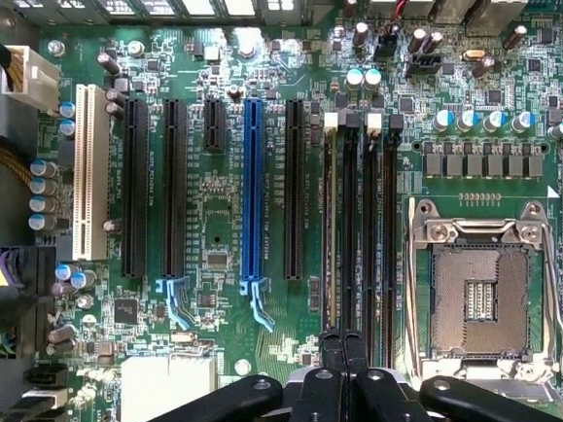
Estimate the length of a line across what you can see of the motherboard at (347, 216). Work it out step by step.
Actual size ≈ 26.8 cm
Edges: (33, 229), (562, 208)
Size in pixels = √((562 - 33)² + (229 - 208)²) = 529 px
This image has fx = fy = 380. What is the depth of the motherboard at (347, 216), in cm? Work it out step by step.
Distance from the camera = focal length · actual size / size in pixels = 380 · 26.8 / 529 = 19.3 cm
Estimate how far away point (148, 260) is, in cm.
19.7
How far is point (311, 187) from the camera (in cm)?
19.7
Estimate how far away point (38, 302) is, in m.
0.180
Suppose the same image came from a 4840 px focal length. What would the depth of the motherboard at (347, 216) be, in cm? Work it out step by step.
Distance from the camera = focal length · actual size / size in pixels = 4840 · 26.8 / 529 = 245.2 cm
